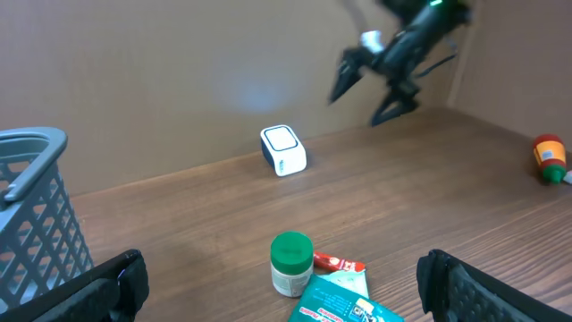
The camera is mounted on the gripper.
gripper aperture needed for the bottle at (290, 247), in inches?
2.4 inches.
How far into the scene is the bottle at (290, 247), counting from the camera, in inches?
17.1 inches.
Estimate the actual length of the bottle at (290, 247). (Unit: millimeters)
97 millimeters.
